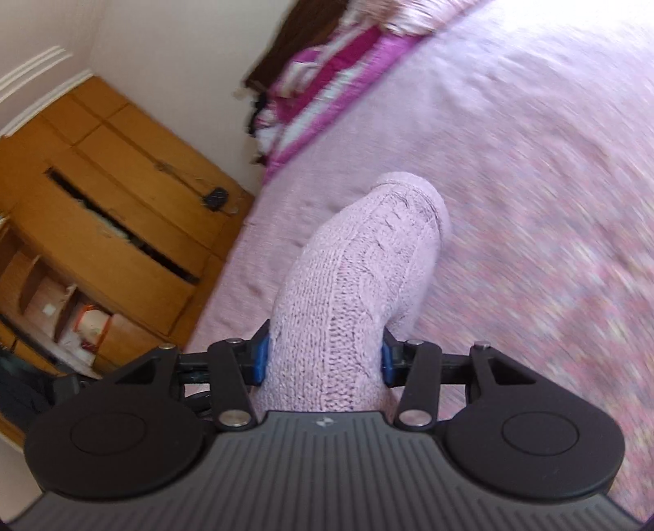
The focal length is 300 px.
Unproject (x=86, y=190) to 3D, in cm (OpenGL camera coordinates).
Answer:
(-177.2, 47.3, -170.7)

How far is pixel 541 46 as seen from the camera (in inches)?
13.63

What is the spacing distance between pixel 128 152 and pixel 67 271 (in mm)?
1162

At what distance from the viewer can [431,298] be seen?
26.4cm

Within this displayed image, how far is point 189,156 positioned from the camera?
2584 millimetres

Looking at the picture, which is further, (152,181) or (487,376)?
(152,181)

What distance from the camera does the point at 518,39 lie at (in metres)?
0.426

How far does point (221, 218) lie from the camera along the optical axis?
8.607ft

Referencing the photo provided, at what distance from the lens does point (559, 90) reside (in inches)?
10.56

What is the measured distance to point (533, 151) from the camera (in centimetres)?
25.7

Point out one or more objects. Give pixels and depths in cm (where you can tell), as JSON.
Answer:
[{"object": "wooden wardrobe", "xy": [102, 228], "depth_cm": 173.1}, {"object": "sweater", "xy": [359, 270]}]

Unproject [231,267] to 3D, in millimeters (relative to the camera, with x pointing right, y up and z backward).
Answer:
(-336, -45, -1047)

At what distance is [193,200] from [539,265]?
8.803 feet

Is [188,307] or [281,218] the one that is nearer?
[281,218]

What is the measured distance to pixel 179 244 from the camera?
2.203 m

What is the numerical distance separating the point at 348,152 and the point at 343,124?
12.52 inches

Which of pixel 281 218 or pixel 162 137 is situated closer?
pixel 281 218

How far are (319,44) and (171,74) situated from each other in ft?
4.392
